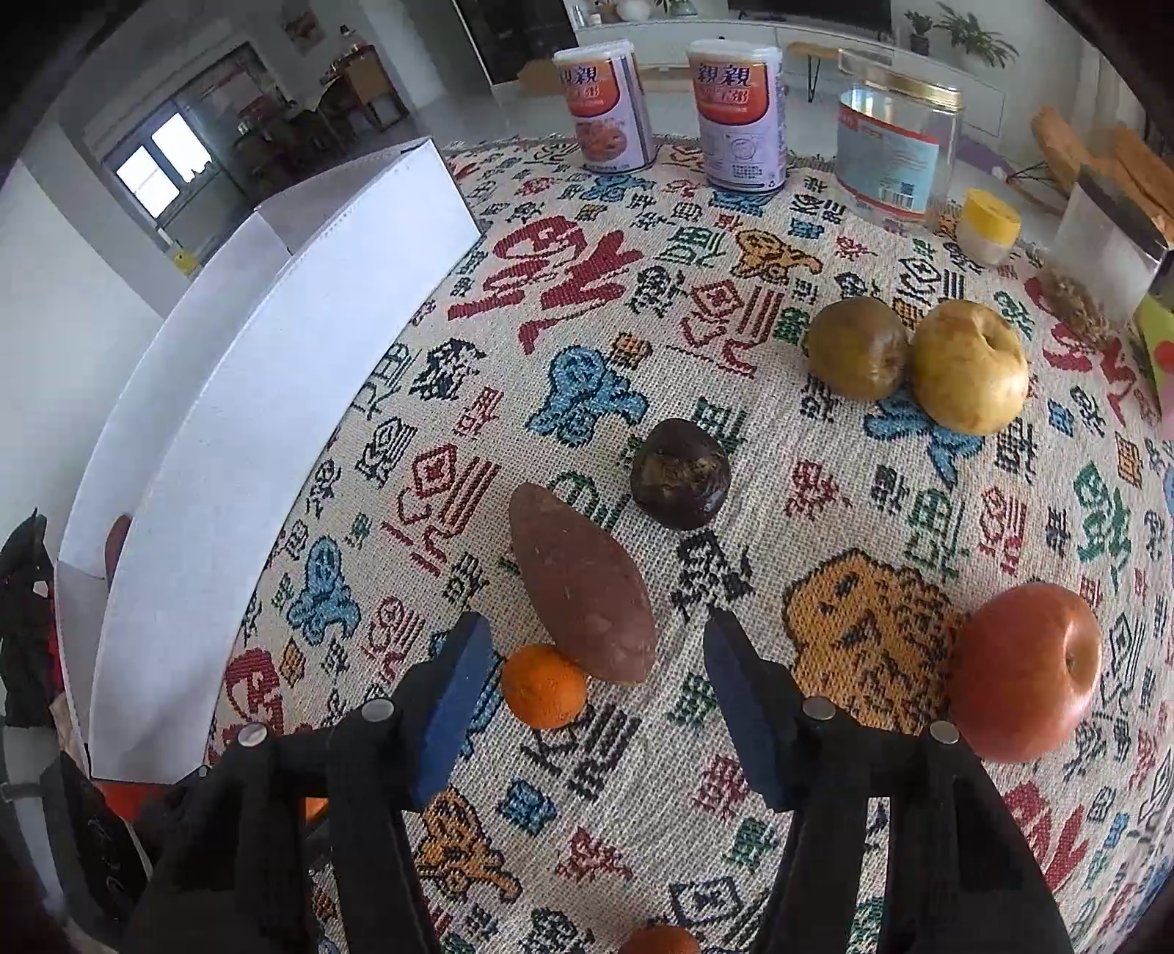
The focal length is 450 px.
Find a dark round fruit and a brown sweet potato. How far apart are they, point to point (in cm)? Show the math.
Dark round fruit: at (679, 474), depth ~ 16.1 cm
Brown sweet potato: at (580, 584), depth ~ 15.1 cm
Difference across the image ~ 5.2 cm
Depth difference = 16.1 - 15.1 = 1.0 cm
Straight-line distance = sqrt(difference across the image**2 + depth difference**2) = sqrt(5.2**2 + 1.0**2) = 5.3 cm
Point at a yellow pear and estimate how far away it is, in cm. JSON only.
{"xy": [969, 368], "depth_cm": 12.6}
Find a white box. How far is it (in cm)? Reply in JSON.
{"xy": [243, 434], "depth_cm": 19.5}
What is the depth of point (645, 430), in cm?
20.2
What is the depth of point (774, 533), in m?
0.171
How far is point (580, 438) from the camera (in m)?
0.209
